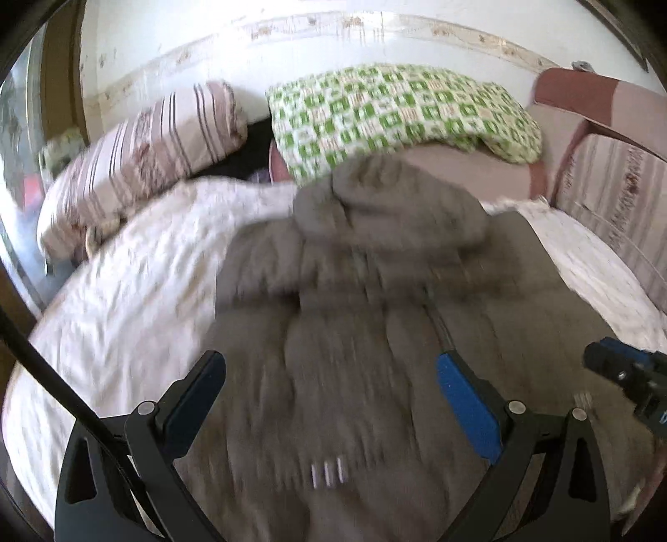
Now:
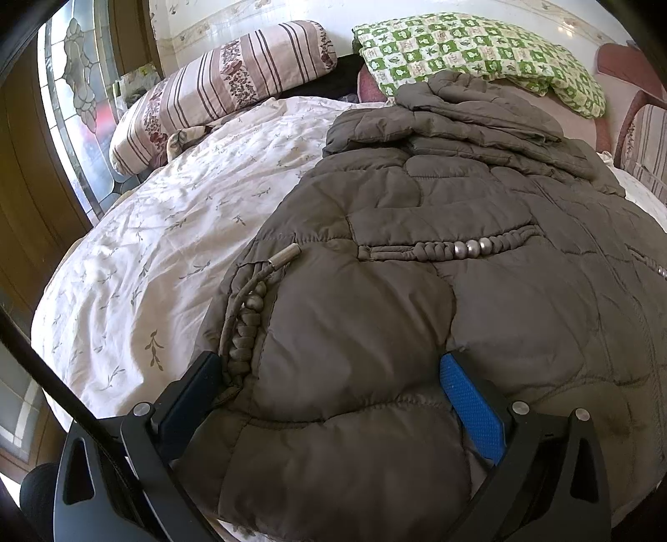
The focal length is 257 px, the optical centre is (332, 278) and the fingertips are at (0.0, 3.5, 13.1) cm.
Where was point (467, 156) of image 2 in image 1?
[360, 307]
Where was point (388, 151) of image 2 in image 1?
[273, 314]
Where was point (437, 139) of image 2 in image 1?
[325, 294]
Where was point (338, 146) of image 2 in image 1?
[222, 304]
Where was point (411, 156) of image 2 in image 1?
[297, 315]
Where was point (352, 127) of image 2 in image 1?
[235, 282]
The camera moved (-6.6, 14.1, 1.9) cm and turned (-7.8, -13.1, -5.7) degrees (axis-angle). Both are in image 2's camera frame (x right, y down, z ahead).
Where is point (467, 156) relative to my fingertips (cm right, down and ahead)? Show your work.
Same point in image 1: (360, 307)
Lens distortion: too large to triangulate
Depth by eye ≈ 23.9 cm
Right of the camera ≈ 15.5 cm
Down from the camera ≈ -14.0 cm
Offset = (right, down, depth) - fingertips = (15.5, -14.0, 23.9) - (0.0, 3.5, 13.1) = (15.5, -17.5, 10.8) cm
If I closed now, would that point be between the fingertips? no
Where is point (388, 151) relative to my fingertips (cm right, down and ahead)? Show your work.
Same point in image 1: (273, 314)
Lens distortion: too large to triangulate
Depth by eye ≈ 24.8 cm
Right of the camera ≈ 6.1 cm
Down from the camera ≈ -13.7 cm
Offset = (right, down, depth) - fingertips = (6.1, -13.7, 24.8) - (0.0, 3.5, 13.1) = (6.1, -17.2, 11.7) cm
If I closed now, would that point be between the fingertips? no
